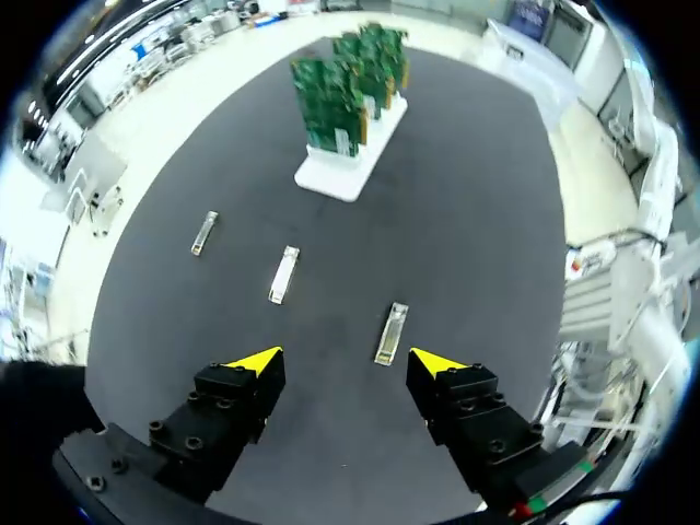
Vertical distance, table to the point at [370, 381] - 0.0 cm
